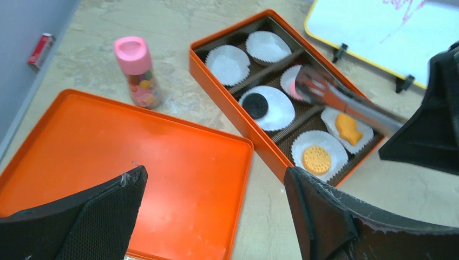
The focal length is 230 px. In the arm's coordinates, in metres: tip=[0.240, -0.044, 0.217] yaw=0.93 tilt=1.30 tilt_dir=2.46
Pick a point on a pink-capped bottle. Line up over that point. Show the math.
Pink-capped bottle: at (138, 70)
Going straight down, the gripper lands at: (208, 214)
Offset right in the picture: about -0.102 m
Offset up in the picture: about 0.162 m
Picture right, in the arm's axes = (cos(yaw), sin(yaw)) = (cos(0.93), sin(0.93)) = (0.598, 0.802)
Picture up, in the arm's axes = (-sin(yaw), cos(yaw)) = (-0.802, 0.598)
Move = offset right * picture right + offset up * picture up = -0.102 * (0.598, 0.802) + 0.162 * (-0.802, 0.598) = (-0.191, 0.015) m
New position = tip + move = (0.240, -0.044) + (-0.191, 0.015) = (0.049, -0.029) m
Distance to move = sqrt((-0.191)^2 + 0.015^2) = 0.192 m
Already lined up (within 0.02 m)? 0.192 >= 0.02, so no
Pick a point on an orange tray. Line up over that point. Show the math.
Orange tray: at (109, 157)
Going straight down, the gripper lands at: (208, 214)
Offset right in the picture: about -0.152 m
Offset up in the picture: about 0.077 m
Picture right, in the arm's axes = (cos(yaw), sin(yaw)) = (cos(0.93), sin(0.93)) = (0.598, 0.802)
Picture up, in the arm's axes = (-sin(yaw), cos(yaw)) = (-0.802, 0.598)
Move = offset right * picture right + offset up * picture up = -0.152 * (0.598, 0.802) + 0.077 * (-0.802, 0.598) = (-0.153, -0.076) m
New position = tip + move = (0.240, -0.044) + (-0.153, -0.076) = (0.087, -0.120) m
Distance to move = sqrt((-0.153)^2 + (-0.076)^2) = 0.171 m
Already lined up (within 0.02 m)? 0.171 >= 0.02, so no
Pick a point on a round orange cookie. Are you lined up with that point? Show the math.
Round orange cookie: at (316, 159)
Going straight down, the gripper lands at: (208, 214)
Offset right in the picture: about 0.171 m
Offset up in the picture: about 0.085 m
Picture right, in the arm's axes = (cos(yaw), sin(yaw)) = (cos(0.93), sin(0.93)) = (0.598, 0.802)
Picture up, in the arm's axes = (-sin(yaw), cos(yaw)) = (-0.802, 0.598)
Move = offset right * picture right + offset up * picture up = 0.171 * (0.598, 0.802) + 0.085 * (-0.802, 0.598) = (0.034, 0.188) m
New position = tip + move = (0.240, -0.044) + (0.034, 0.188) = (0.274, 0.144) m
Distance to move = sqrt(0.034^2 + 0.188^2) = 0.191 m
Lined up (within 0.02 m)? 0.191 >= 0.02, so no
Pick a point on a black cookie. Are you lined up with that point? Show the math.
Black cookie: at (255, 106)
Going straight down, the gripper lands at: (208, 214)
Offset right in the picture: about 0.071 m
Offset up in the picture: about 0.171 m
Picture right, in the arm's axes = (cos(yaw), sin(yaw)) = (cos(0.93), sin(0.93)) = (0.598, 0.802)
Picture up, in the arm's axes = (-sin(yaw), cos(yaw)) = (-0.802, 0.598)
Move = offset right * picture right + offset up * picture up = 0.071 * (0.598, 0.802) + 0.171 * (-0.802, 0.598) = (-0.095, 0.159) m
New position = tip + move = (0.240, -0.044) + (-0.095, 0.159) = (0.145, 0.115) m
Distance to move = sqrt((-0.095)^2 + 0.159^2) = 0.185 m
Lined up (within 0.02 m)? 0.185 >= 0.02, so no
